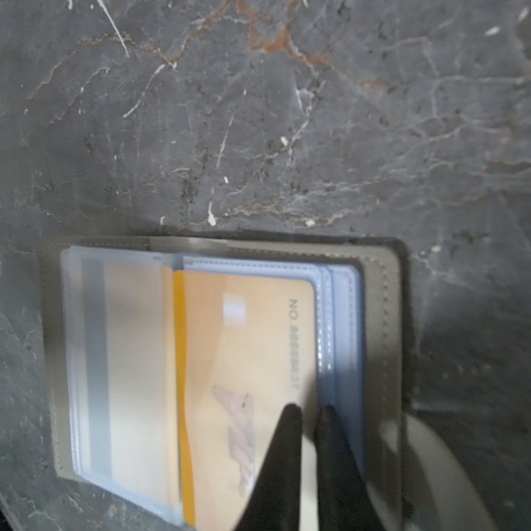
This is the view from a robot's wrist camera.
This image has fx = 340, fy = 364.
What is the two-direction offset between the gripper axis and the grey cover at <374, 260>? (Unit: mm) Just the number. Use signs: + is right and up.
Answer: [15, 39]
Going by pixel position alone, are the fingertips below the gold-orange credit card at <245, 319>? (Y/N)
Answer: Y
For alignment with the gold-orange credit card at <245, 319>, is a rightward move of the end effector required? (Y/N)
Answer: N
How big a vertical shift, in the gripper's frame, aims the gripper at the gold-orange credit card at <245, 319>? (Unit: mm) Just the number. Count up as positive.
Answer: 16
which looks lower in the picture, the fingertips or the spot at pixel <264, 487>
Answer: the spot at pixel <264, 487>
